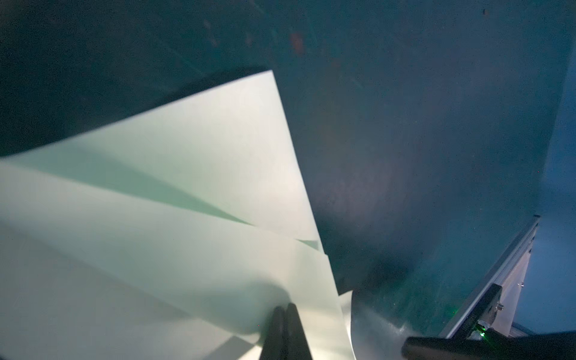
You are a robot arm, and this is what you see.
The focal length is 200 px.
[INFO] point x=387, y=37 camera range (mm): 94
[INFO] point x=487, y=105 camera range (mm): 162
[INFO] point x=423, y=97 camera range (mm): 117
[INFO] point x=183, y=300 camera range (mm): 70
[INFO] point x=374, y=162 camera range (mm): 107
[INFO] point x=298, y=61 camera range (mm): 74
